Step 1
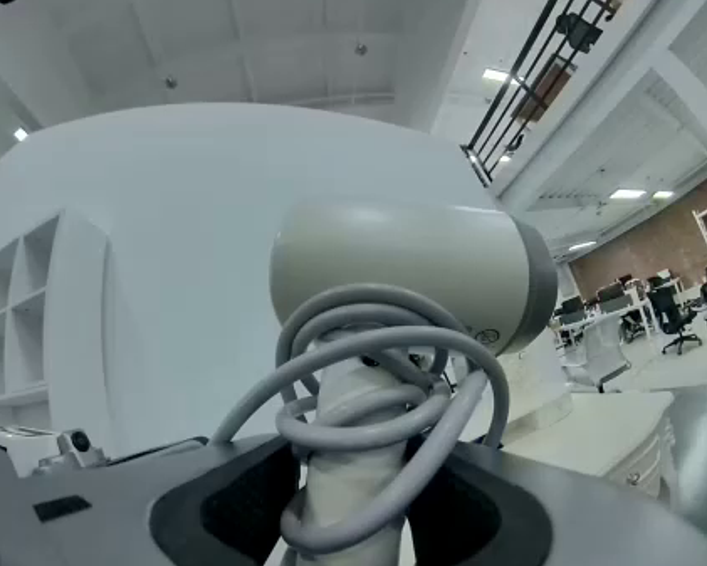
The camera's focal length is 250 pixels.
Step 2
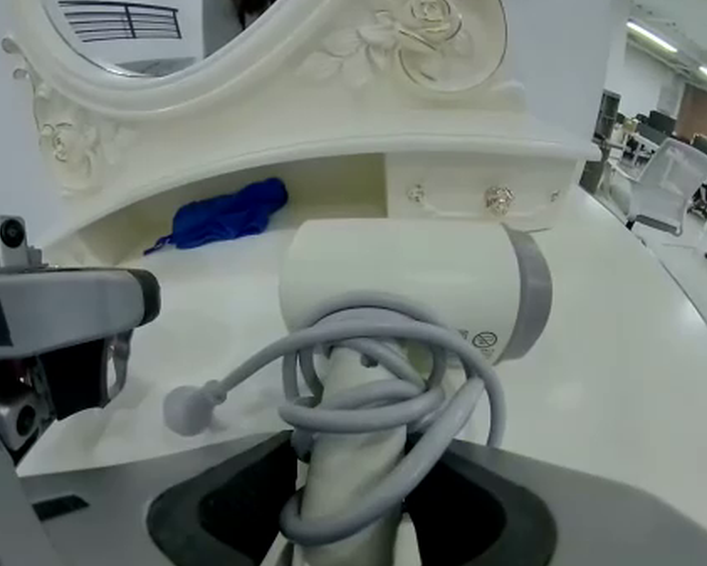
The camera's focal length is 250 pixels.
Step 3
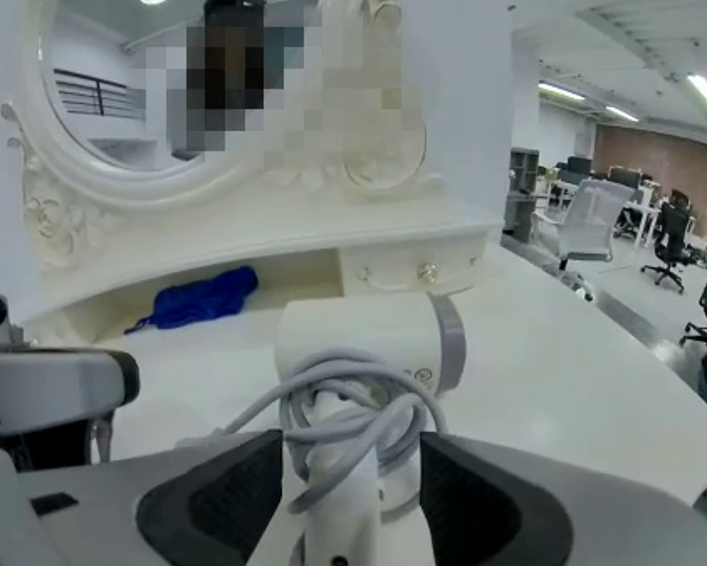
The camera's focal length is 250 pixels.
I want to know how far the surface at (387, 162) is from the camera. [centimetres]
About 32.1 cm
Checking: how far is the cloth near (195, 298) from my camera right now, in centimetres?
About 30.3 cm
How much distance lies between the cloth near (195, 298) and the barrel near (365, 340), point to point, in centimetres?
About 27.1 cm
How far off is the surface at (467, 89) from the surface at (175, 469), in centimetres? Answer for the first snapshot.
About 557.8 cm
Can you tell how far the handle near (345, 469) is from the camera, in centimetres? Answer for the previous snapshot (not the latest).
About 7.4 cm
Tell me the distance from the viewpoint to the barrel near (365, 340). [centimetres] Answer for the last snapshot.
About 13.9 cm
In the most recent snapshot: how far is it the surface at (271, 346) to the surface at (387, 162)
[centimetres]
About 26.9 cm
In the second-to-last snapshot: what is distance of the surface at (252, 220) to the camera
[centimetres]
About 27.3 cm
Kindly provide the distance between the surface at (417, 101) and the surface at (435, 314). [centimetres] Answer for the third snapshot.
About 29.8 cm
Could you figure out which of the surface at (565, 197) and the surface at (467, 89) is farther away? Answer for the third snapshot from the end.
The surface at (467, 89)
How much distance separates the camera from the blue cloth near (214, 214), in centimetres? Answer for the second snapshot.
About 27.7 cm
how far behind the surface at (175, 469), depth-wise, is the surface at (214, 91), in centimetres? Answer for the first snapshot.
About 301.0 cm
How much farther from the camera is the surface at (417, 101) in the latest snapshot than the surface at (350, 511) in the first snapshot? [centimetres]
22.5 cm
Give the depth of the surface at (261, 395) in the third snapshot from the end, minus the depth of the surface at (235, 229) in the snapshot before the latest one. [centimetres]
-18.5 cm
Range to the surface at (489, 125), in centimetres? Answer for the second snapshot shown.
About 24.9 cm
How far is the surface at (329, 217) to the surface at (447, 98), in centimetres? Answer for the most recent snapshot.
About 23.7 cm
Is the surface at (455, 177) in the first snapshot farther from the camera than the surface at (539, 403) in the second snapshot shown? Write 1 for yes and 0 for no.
1
